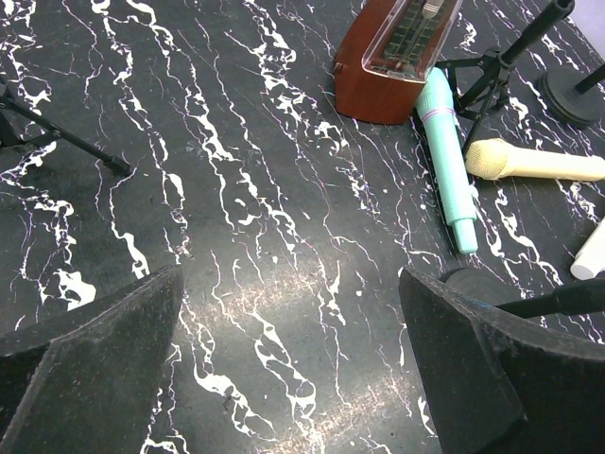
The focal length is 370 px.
[request] If the hand keeps moving straight where it points, how far until the fingertips are level with the pale yellow microphone near (492, 160)?
[reply] The approach-axis offset between the TCP and the pale yellow microphone near (492, 160) is 10.0 inches.
[request] If the hand keeps moving straight where it points, how far until the fingertips are level with the teal-green microphone near (436, 101)?
[reply] The approach-axis offset between the TCP and the teal-green microphone near (436, 101) is 12.7 inches.
[request] If the hand keeps moving straight where it points, how far until the fingertips are level with the white microphone near (589, 264)?
[reply] The approach-axis offset between the TCP and the white microphone near (589, 264) is 6.5 inches.
[request] Looking at this frame, should the TCP go left to align with the white microphone near (589, 264)?
[reply] No
